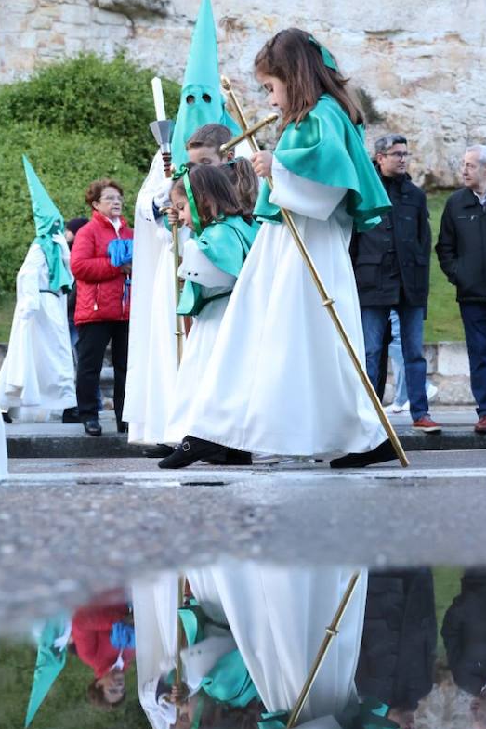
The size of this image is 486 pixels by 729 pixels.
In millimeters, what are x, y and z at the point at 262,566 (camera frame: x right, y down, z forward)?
(39, 409, 3270)

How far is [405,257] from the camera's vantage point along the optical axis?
1096 centimetres

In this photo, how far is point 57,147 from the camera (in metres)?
29.0

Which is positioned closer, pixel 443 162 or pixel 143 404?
pixel 143 404

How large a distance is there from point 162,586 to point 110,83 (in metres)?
28.3

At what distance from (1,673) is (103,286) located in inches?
379

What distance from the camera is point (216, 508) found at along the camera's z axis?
4.51 m

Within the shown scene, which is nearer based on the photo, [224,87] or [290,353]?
[290,353]

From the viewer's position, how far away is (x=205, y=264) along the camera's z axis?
8485 mm

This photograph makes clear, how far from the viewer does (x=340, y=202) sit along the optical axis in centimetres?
758

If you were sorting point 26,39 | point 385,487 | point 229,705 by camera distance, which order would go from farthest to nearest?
point 26,39
point 385,487
point 229,705

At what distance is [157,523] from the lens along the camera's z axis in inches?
160

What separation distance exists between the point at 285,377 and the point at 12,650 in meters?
4.94

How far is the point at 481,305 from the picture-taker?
10.9 metres

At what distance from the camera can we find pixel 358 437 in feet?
24.0

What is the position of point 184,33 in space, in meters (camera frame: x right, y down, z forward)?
(-1.20, -6.77, 33.25)

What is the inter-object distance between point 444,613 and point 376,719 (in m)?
0.83

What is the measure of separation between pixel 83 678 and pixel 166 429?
21.9ft

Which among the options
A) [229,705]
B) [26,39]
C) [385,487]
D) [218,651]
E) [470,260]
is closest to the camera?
[229,705]

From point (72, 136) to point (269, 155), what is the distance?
22.9 meters

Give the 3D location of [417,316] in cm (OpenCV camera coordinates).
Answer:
(119, -33, 1105)

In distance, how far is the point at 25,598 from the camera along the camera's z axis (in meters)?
2.80
